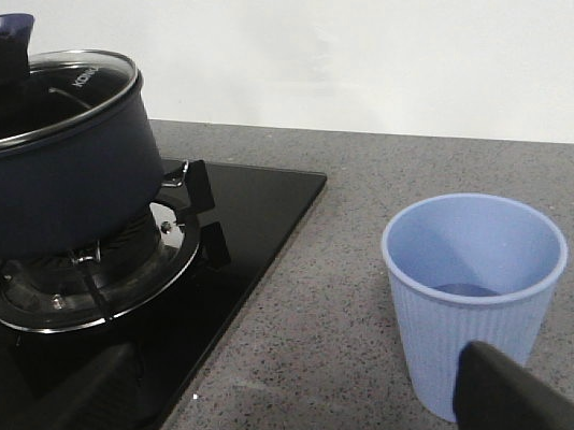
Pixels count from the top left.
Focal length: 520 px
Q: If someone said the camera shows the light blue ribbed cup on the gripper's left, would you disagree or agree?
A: disagree
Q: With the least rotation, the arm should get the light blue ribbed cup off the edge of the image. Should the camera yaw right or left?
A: left
